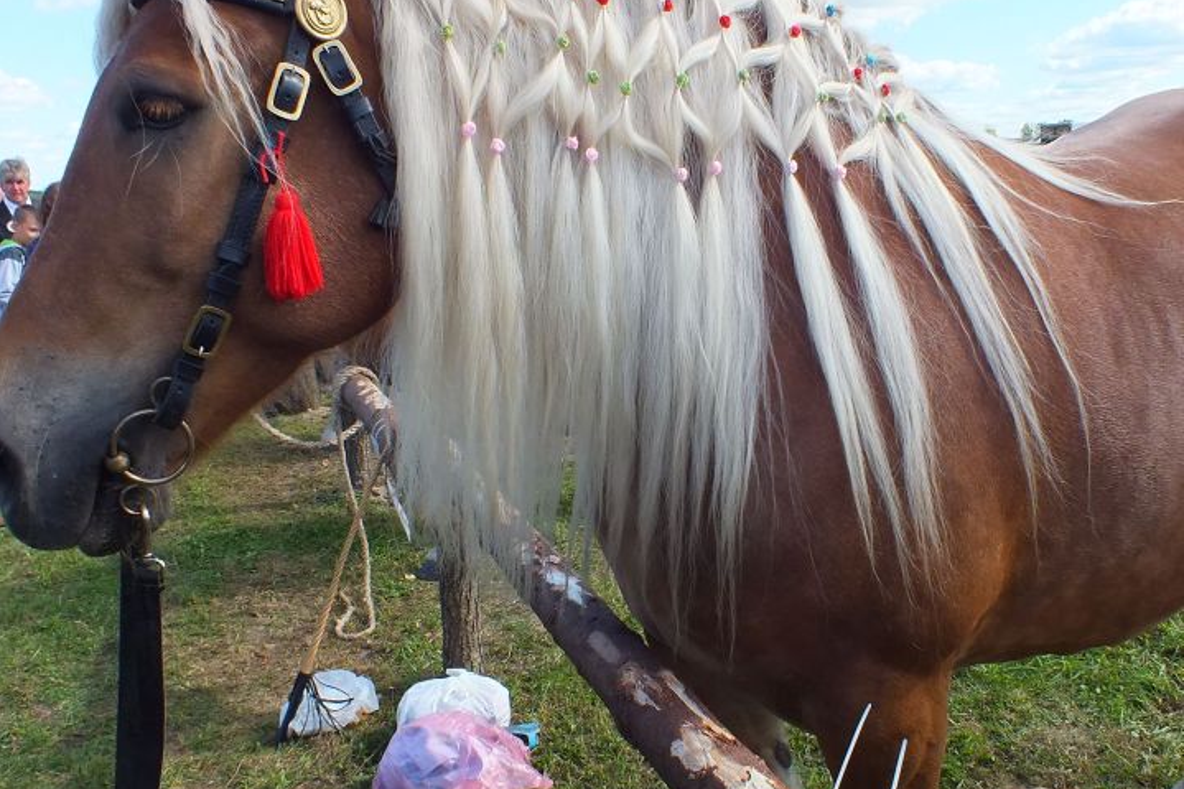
Tell me the width of the metal ring on bridle at 125,462 in the real world.
Approximately 81 mm
narrower than 61 mm, the red tassel?
Yes
Which object has the greater depth, the metal ring on bridle at 125,462 or the white plastic bag at 458,699?
The white plastic bag
Give me the depth of the bridle at 259,172.
Approximately 1017 mm
What's the z-distance of the red tassel from the camera?
Approximately 1010 mm
